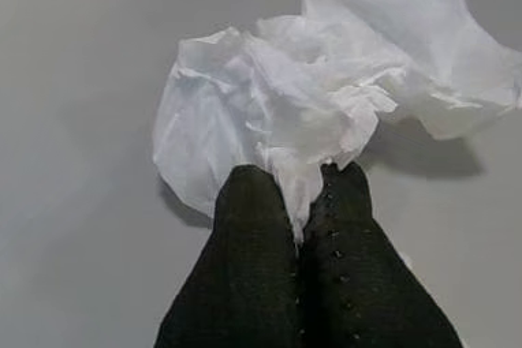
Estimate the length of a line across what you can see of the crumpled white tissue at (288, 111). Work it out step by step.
True size ~ 8.1 cm
Opposite edges: (164, 182), (468, 9)
Size in pixels = sqrt((468 - 164)**2 + (182 - 9)**2) = 350 px
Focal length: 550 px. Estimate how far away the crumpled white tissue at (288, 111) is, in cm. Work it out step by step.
Depth = focal length * true size / size in pixels = 550 * 8.1 / 350 = 12.7 cm
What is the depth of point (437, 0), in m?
0.127
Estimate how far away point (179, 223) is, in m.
0.115
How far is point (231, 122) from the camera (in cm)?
11.4
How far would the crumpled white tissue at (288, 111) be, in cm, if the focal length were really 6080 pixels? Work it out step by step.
Depth = focal length * true size / size in pixels = 6080 * 8.1 / 350 = 140.7 cm
